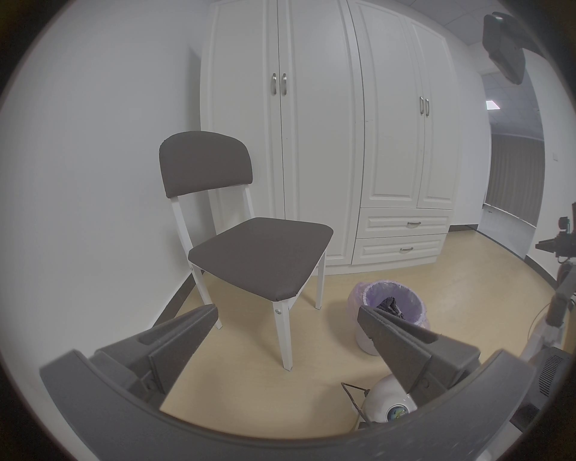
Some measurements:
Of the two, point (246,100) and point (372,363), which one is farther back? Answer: point (246,100)
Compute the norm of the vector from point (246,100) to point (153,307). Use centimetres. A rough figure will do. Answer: 104 cm
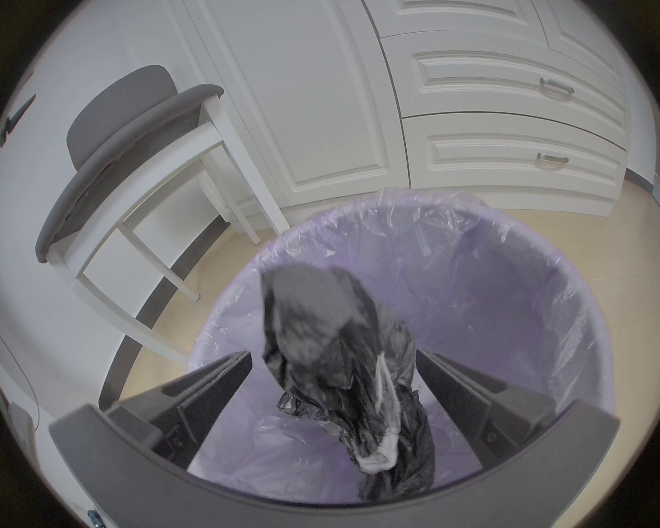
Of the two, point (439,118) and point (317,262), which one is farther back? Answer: point (439,118)
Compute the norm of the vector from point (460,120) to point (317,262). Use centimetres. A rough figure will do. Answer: 44 cm
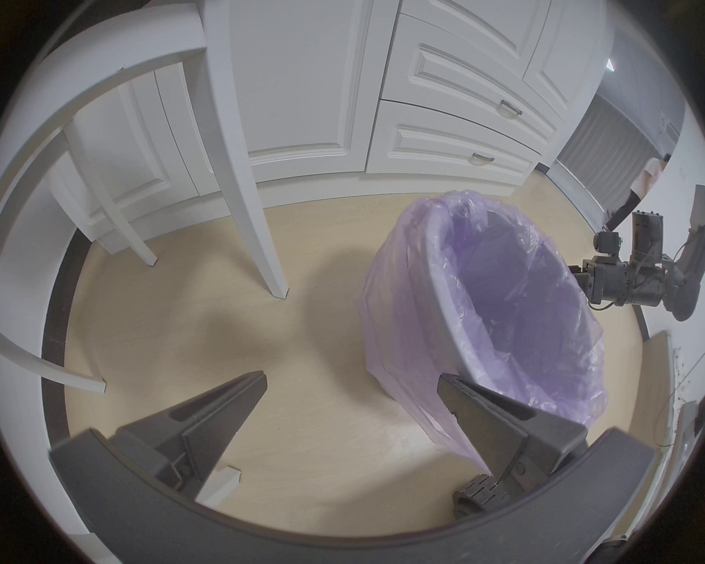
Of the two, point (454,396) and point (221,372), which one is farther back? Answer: point (221,372)
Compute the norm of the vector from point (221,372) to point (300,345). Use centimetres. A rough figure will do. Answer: 15 cm
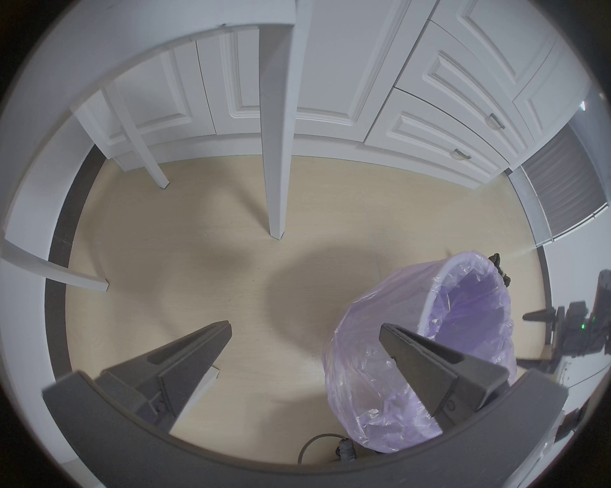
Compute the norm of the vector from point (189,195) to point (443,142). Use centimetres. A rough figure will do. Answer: 78 cm
